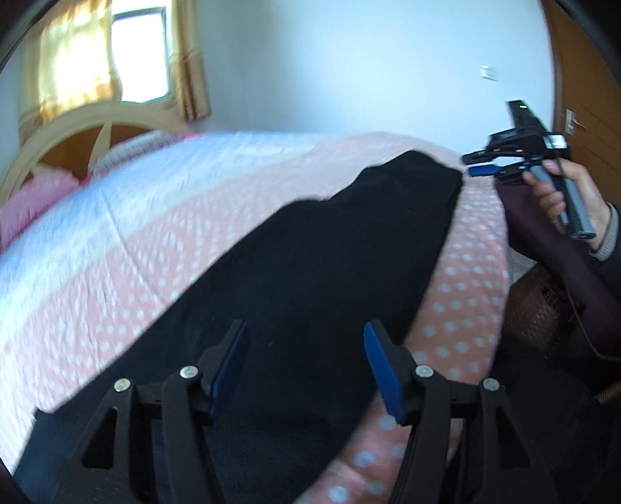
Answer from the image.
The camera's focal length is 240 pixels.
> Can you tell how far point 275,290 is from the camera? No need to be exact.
around 178 mm
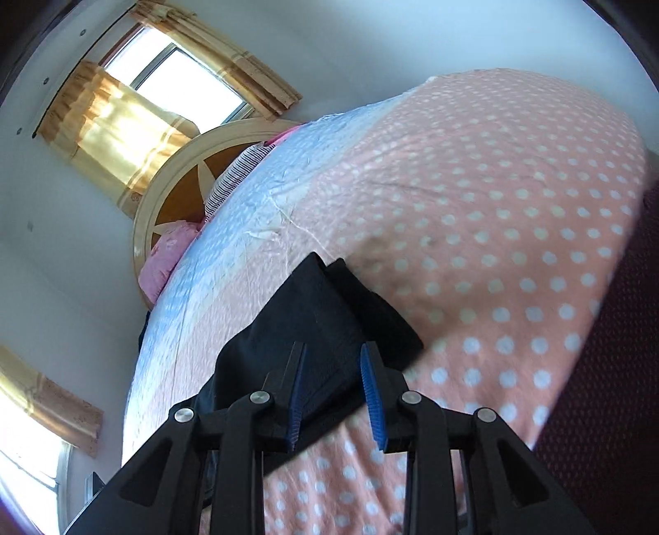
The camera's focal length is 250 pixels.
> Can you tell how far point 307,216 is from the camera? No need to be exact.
around 354 mm
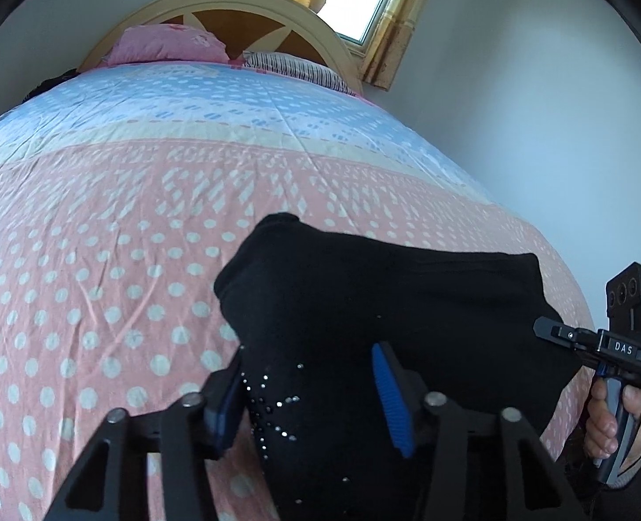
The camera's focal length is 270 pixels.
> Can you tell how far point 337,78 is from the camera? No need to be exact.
around 1256 mm
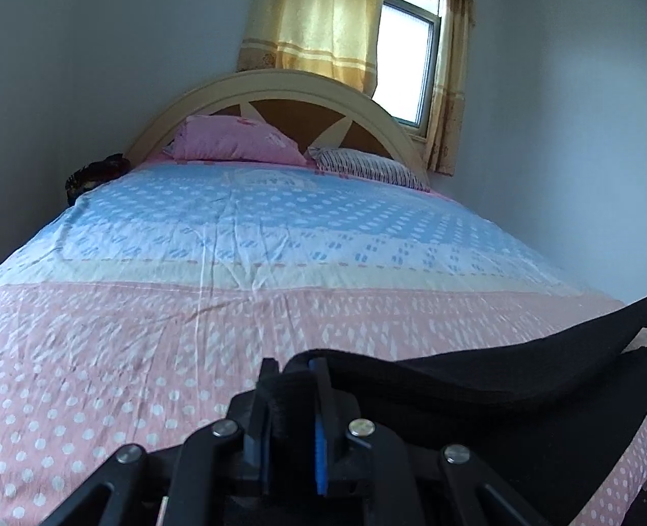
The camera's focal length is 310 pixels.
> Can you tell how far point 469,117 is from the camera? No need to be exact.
around 1940 mm
